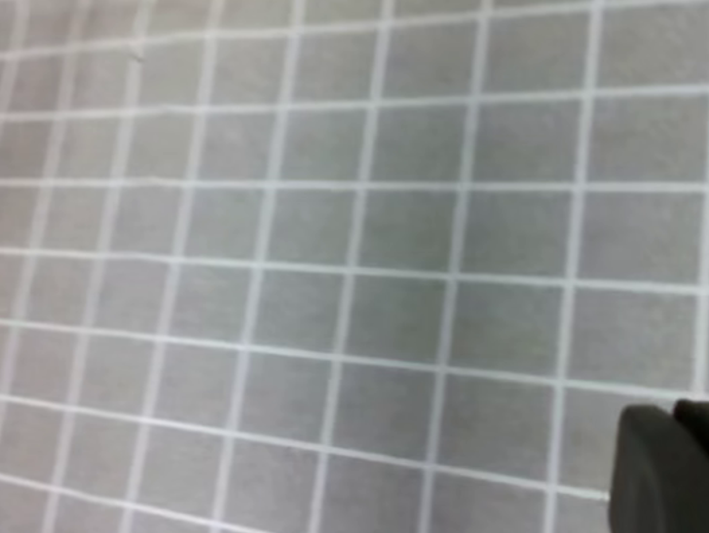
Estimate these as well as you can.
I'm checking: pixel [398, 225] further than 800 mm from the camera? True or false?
false
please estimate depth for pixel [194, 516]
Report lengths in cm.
~36.1 cm
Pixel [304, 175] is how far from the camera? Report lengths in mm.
~383 mm
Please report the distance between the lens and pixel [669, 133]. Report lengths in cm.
~31.7 cm
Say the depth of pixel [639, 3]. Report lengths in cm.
~33.5 cm
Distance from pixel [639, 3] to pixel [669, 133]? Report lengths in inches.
~2.3 in
